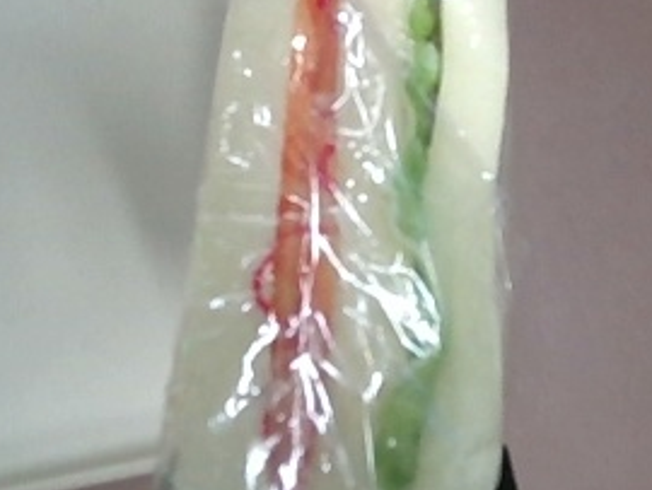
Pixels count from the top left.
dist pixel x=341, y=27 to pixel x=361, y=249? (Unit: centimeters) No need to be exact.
Somewhere around 4 centimeters.

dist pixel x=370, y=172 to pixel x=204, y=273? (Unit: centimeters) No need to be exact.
Somewhere around 3 centimeters.

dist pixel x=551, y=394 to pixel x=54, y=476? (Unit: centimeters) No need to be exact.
Somewhere around 20 centimeters.

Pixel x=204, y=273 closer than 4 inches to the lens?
Nope

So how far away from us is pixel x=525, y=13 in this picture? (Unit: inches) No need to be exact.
Pixel x=525, y=13 sits about 14 inches away.

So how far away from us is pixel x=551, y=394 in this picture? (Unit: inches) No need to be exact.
15 inches or so.

